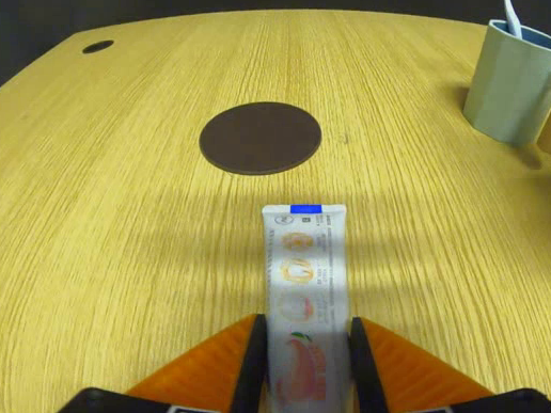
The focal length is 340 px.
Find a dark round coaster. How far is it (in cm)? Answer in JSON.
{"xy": [261, 138], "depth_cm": 26.7}
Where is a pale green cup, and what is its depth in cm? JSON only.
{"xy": [515, 84], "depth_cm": 23.4}
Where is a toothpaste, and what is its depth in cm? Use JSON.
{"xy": [305, 298], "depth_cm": 13.5}
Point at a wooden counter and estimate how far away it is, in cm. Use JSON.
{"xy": [52, 234], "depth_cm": 18.6}
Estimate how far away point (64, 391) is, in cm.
10.9
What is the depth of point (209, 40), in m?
0.432
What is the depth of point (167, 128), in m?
0.277
